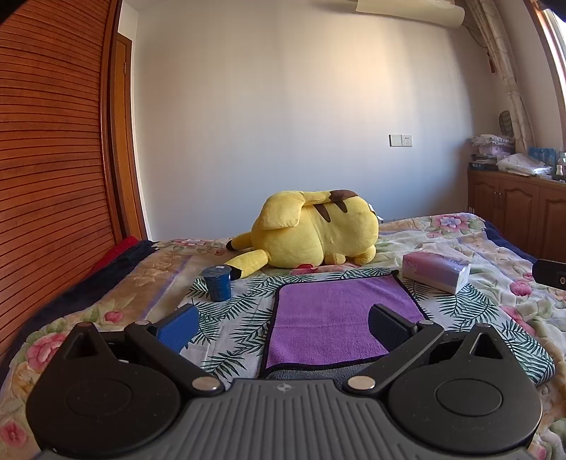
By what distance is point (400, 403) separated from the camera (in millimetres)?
50

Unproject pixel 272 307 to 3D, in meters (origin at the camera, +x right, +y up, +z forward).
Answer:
(-0.027, -0.127, 0.533)

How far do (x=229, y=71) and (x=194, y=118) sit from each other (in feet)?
1.364

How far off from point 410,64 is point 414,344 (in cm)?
209.1

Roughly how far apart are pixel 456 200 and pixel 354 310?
1.750 metres

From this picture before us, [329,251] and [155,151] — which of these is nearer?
[329,251]

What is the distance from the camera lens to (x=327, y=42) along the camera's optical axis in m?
1.418

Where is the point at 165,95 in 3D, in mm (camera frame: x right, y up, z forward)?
(-886, 1098, 1558)

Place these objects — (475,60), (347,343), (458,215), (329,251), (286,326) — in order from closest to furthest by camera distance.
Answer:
(347,343), (286,326), (329,251), (458,215), (475,60)

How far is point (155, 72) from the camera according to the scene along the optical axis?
4.907 feet

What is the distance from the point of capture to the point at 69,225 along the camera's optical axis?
1.918ft

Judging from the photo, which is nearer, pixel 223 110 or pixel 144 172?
pixel 223 110

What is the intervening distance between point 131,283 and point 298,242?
1.593ft

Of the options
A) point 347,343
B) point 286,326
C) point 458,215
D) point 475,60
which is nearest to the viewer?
point 347,343

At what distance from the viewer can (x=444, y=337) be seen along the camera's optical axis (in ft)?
0.272

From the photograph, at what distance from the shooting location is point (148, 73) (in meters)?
1.496

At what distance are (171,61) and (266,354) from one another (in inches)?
81.11

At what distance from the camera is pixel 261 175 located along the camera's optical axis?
172.8 centimetres

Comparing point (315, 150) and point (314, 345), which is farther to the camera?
point (315, 150)

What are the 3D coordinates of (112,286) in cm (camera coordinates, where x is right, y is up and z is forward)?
(-47.9, -11.3, 61.0)

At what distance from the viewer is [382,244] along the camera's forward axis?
2.877 ft

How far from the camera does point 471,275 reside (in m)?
0.581

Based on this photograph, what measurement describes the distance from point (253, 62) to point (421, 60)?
4.056 ft
